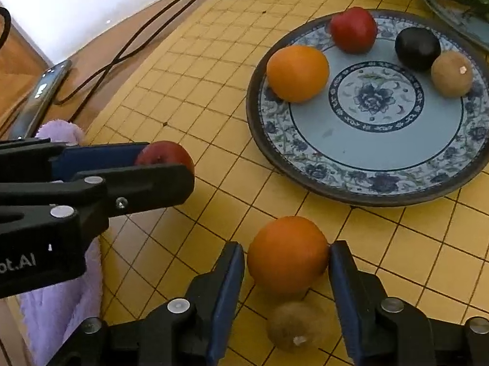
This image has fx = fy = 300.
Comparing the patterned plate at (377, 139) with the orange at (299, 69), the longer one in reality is the patterned plate.
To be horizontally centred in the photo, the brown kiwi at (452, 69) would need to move left.
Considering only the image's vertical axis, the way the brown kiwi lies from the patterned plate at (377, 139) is up.
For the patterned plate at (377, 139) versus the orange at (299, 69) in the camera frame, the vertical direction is down.
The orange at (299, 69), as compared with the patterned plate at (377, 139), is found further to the left in the image.
